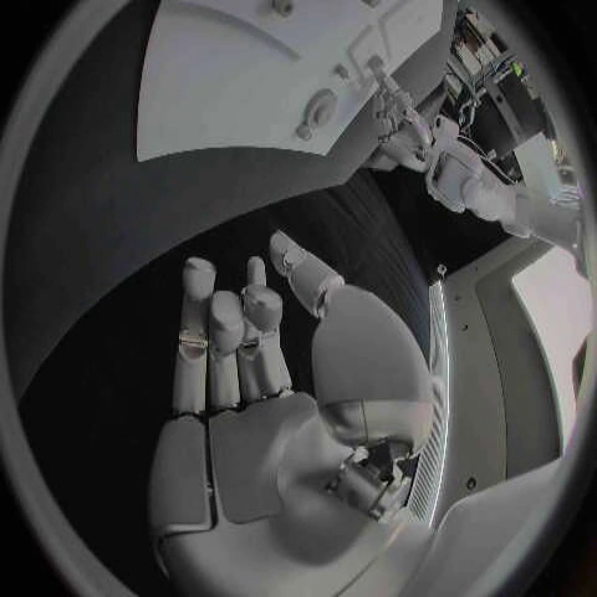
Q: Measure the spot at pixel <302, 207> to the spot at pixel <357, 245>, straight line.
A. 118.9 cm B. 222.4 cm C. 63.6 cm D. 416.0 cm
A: C.
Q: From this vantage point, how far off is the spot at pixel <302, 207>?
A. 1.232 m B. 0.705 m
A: A.
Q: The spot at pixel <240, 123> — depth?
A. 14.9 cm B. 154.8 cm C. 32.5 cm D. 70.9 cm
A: A.
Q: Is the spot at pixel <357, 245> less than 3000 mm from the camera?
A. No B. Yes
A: B.
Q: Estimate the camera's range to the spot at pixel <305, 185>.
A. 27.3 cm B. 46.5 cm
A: B.
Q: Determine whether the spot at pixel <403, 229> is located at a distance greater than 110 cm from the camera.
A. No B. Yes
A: B.
